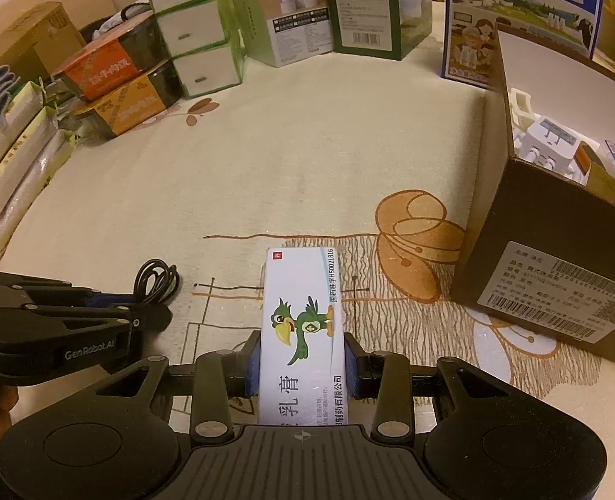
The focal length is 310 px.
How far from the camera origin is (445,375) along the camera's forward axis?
0.076 m

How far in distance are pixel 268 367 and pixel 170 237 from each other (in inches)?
7.63

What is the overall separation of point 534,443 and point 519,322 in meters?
0.157

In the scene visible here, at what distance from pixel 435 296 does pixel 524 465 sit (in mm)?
165

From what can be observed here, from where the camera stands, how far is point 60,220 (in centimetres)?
32.9

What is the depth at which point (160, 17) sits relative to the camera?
1.073 feet

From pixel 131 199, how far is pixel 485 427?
1.215 feet

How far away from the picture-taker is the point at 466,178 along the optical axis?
25.9cm

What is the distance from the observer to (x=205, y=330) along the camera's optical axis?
20.5 cm

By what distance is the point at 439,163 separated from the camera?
0.275m

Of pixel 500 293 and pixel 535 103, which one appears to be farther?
pixel 535 103

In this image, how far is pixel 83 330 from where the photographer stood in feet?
0.357

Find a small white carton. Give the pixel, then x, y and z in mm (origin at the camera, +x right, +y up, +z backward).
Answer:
[303,331], at (-2, -34, -126)

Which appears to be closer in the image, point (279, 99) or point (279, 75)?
point (279, 99)

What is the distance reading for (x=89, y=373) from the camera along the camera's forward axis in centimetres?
19.2

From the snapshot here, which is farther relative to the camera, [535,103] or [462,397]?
[535,103]

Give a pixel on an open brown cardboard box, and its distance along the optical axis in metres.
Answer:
(511, 235), 0.125 metres

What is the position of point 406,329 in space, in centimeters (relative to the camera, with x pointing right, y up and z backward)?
(6.3, -5.0, -18.6)

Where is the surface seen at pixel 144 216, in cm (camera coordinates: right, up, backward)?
(-16.8, 3.6, -29.0)
